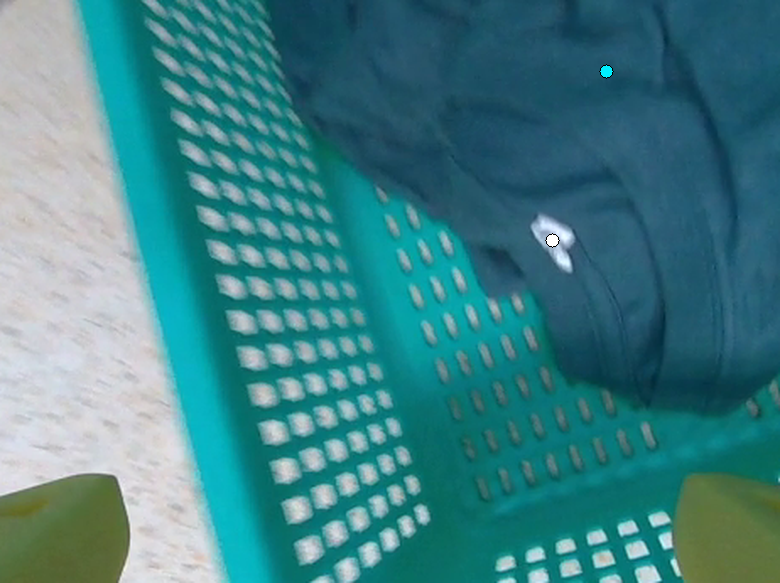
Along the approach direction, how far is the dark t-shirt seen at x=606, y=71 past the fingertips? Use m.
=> 0.150 meters
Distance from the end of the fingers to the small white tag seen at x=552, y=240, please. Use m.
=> 0.142 meters
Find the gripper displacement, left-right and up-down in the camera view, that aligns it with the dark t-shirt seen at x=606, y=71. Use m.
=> right by 0.068 meters, then up by 0.034 meters
